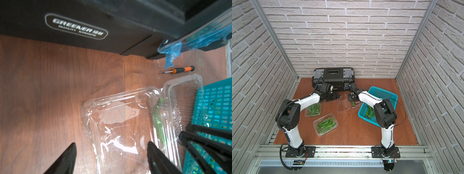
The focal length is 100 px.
estimated depth of the small orange-handled screwdriver at (177,70): 10.2 inches
estimated depth of point (88,122): 6.0 inches
estimated depth of point (8,146): 4.2 inches
estimated depth of point (62,21): 3.3 inches
estimated depth of point (50,106): 5.0 inches
